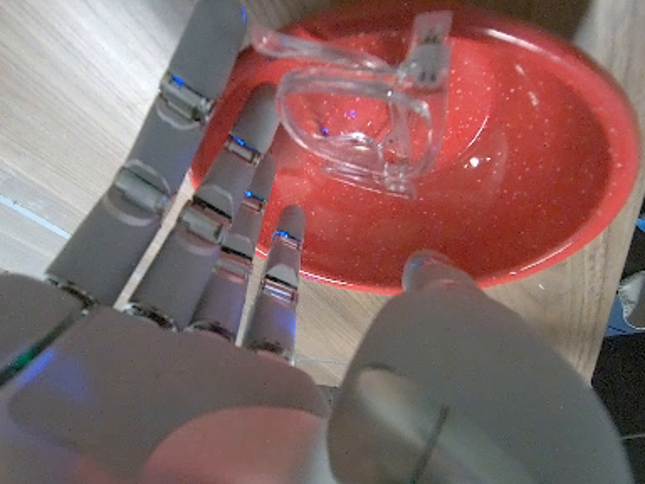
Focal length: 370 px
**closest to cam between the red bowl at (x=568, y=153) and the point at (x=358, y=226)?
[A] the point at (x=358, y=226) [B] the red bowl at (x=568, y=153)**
[B]

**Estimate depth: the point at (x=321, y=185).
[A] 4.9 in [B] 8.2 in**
[B]

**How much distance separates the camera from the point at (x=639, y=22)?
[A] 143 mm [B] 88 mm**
[A]

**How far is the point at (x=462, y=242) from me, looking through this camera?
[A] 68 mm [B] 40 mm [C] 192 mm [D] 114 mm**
[C]

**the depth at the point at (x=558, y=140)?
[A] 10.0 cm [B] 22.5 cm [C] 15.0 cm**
[C]

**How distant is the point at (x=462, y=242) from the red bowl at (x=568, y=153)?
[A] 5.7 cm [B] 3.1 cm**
[A]

